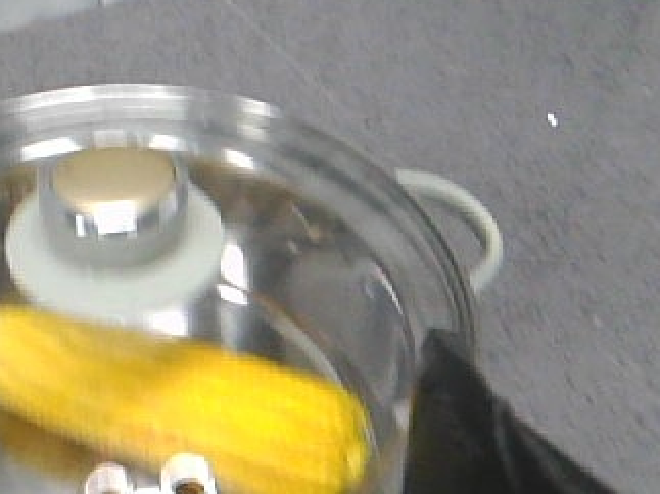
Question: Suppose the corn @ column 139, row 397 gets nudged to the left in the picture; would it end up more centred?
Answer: No.

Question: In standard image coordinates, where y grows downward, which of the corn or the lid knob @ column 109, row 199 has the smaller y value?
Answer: The lid knob.

